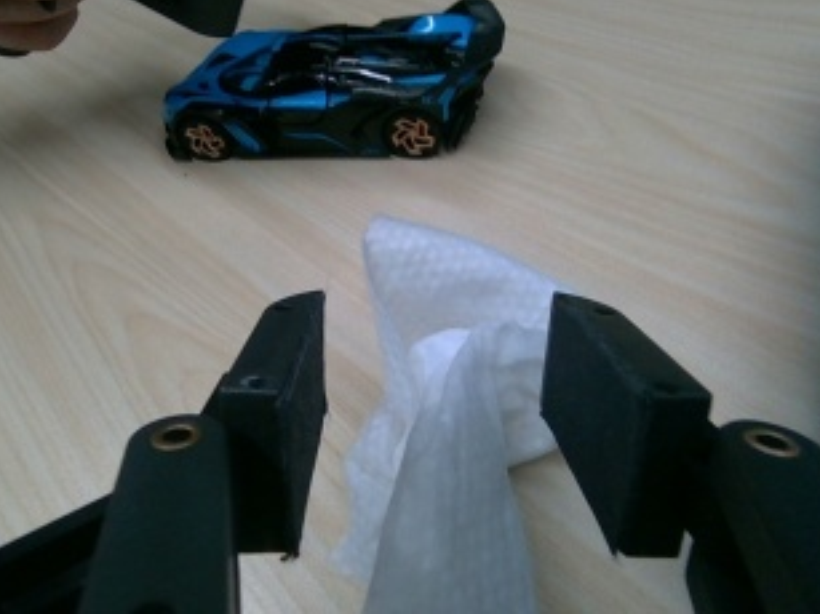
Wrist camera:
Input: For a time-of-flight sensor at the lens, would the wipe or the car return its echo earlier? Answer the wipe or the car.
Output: the wipe
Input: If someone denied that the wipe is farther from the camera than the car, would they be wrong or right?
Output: right
